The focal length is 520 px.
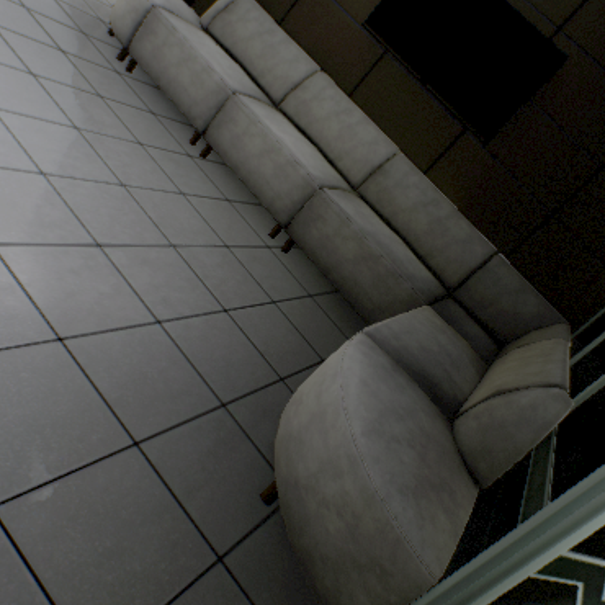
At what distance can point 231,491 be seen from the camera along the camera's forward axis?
2.11 meters

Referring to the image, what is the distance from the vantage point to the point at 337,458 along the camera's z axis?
1.81 metres

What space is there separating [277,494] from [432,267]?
252cm

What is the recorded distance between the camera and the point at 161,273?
2.86 meters

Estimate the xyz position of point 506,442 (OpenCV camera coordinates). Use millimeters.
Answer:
(826, 562, 2014)

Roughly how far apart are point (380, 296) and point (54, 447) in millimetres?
2390

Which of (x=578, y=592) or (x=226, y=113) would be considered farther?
(x=226, y=113)

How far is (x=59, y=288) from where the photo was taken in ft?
7.63

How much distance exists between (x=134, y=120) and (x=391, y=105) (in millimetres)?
2061

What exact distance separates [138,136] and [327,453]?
294 centimetres

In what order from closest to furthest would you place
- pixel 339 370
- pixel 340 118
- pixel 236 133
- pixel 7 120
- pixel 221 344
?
pixel 339 370
pixel 221 344
pixel 7 120
pixel 236 133
pixel 340 118

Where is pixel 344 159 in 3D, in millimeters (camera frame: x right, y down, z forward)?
(381, -1217, 4412)

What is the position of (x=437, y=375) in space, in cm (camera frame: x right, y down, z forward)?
(69, 37, 257)

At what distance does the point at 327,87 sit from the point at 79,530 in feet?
13.0

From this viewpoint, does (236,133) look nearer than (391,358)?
No

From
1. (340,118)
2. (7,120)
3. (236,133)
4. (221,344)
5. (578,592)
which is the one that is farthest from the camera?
(340,118)

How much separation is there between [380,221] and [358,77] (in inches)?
56.2

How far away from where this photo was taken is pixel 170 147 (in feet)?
13.6

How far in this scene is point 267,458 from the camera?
7.74ft

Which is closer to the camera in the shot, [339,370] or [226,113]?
[339,370]

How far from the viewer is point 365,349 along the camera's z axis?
230cm

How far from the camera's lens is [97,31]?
493 centimetres

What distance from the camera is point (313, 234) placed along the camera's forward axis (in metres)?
3.92
